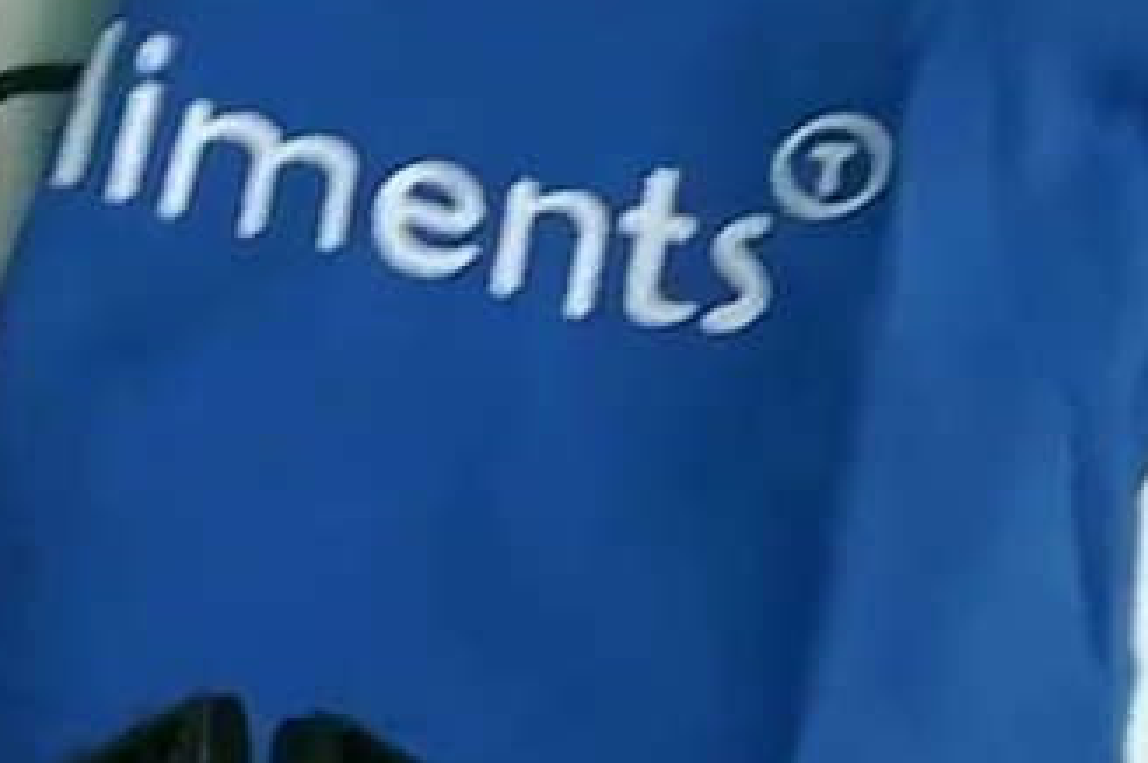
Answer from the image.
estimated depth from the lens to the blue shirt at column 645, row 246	19.8 cm.
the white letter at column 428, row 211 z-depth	19.3 cm.
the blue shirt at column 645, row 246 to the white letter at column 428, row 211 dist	2.8 cm.
